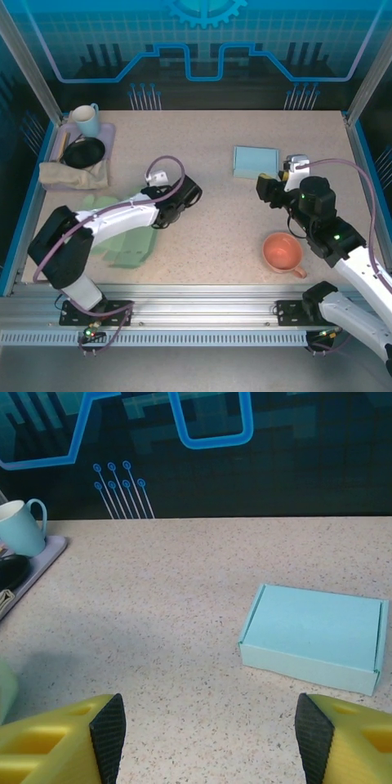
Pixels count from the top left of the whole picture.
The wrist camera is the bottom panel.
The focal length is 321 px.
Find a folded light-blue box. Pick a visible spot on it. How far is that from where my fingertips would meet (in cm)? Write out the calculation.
Where the fingertips would meet: pixel (210, 710), depth: about 9.3 cm
Folded light-blue box: pixel (314, 637), depth: about 36.0 cm
Forward = object depth - fingertip depth = 36.0 - 9.3 = 26.7 cm
Right of the fingertips: about 12.2 cm
Down from the fingertips: about 1.7 cm
Distance = sqrt(forward^2 + right^2 + down^2) = sqrt(26.7^2 + 12.2^2 + 1.7^2) = 29.4 cm
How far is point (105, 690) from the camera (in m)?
0.42
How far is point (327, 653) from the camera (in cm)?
34.3
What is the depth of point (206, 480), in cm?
60.5
